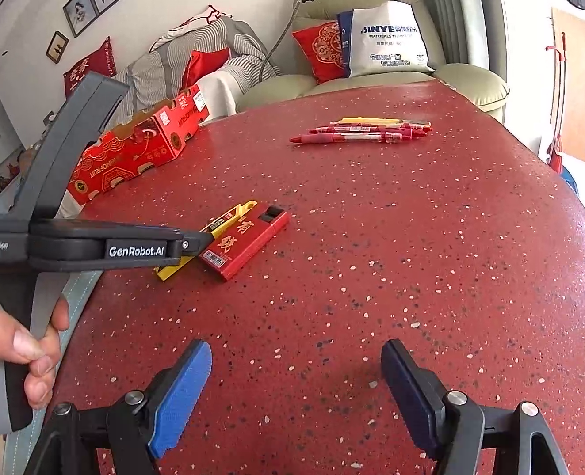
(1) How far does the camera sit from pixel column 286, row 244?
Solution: 193 millimetres
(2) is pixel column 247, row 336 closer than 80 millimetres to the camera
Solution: no
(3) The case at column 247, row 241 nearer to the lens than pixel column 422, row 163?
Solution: yes
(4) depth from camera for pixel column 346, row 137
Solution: 286 millimetres
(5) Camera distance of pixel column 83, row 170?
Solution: 417 millimetres
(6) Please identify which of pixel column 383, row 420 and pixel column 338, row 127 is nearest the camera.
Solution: pixel column 383, row 420
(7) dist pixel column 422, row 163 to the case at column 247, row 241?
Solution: 172 millimetres
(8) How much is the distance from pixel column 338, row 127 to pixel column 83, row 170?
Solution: 484 millimetres
